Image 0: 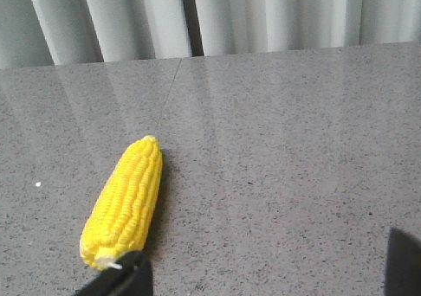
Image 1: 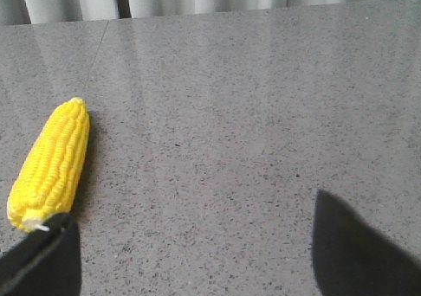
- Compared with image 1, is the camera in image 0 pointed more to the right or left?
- left
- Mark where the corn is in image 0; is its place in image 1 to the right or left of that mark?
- left
